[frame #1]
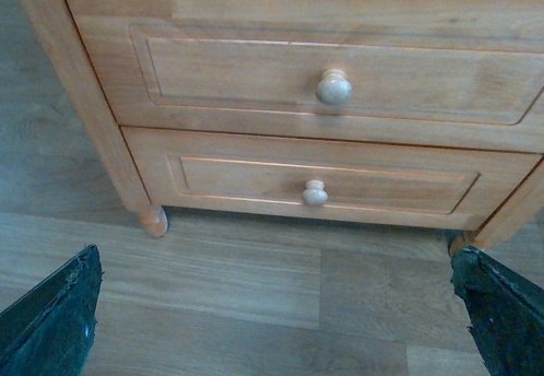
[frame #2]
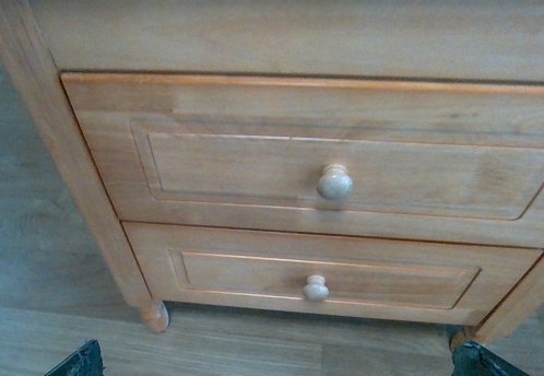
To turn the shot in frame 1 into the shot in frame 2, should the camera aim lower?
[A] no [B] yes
[A]
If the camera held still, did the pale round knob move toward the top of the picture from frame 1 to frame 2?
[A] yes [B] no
[B]
